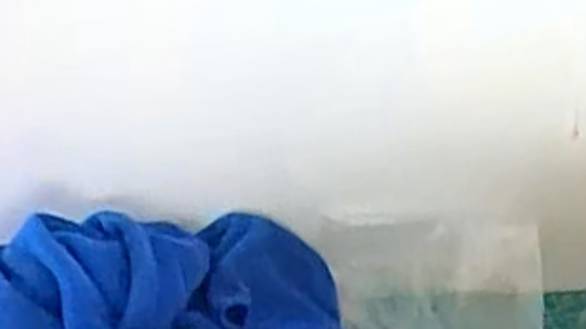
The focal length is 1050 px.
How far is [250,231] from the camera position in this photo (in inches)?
22.45

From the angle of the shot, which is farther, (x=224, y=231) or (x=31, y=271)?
(x=224, y=231)

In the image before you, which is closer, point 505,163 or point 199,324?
point 199,324

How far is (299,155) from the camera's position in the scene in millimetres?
601

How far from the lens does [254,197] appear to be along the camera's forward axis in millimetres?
612

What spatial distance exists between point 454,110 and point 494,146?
35 mm

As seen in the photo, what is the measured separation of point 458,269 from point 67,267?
22.1 cm

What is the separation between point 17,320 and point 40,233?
0.042 metres

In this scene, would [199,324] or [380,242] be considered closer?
[199,324]

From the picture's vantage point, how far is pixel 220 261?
550 millimetres

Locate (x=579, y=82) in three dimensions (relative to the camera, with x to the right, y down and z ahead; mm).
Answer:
(157, -45, 574)

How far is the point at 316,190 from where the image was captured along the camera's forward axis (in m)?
0.613

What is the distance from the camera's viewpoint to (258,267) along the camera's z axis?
56.1 centimetres

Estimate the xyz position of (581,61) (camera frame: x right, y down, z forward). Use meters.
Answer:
(0.156, -0.056, 0.567)

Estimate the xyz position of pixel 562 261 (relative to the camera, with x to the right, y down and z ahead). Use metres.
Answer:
(0.167, 0.060, 0.644)

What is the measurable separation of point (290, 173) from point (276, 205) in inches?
0.84

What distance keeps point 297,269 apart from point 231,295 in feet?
0.159

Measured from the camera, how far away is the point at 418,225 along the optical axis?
589 millimetres

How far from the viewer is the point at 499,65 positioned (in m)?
0.567

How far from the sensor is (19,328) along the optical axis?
492 mm

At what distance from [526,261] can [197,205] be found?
197 mm
